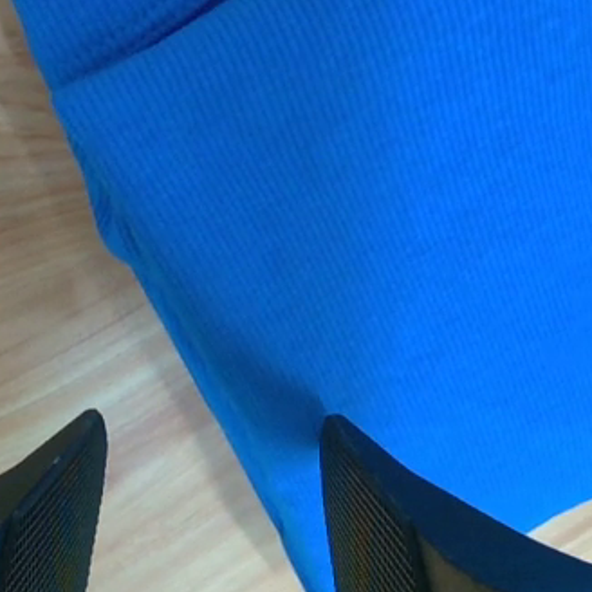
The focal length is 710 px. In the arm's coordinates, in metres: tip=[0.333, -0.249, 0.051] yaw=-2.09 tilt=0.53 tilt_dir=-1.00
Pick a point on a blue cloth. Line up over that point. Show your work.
Blue cloth: at (426, 152)
Where the gripper would land: (193, 394)
Gap right in the image: about 0.043 m
Gap up in the image: about 0.056 m
Image right, in the arm's axes = (cos(yaw), sin(yaw)) = (cos(-2.09), sin(-2.09)) = (-0.496, -0.868)
Image up, in the arm's axes = (-sin(yaw), cos(yaw)) = (0.868, -0.496)
Move = gap right * image right + gap up * image up = 0.043 * (-0.496, -0.868) + 0.056 * (0.868, -0.496) = (0.027, -0.065) m
New position = tip + move = (0.333, -0.249) + (0.027, -0.065) = (0.360, -0.314) m
Length of the move = sqrt(0.027^2 + (-0.065)^2) = 0.070 m
Lined up already (within 0.02 m)? 0.070 >= 0.02, so no
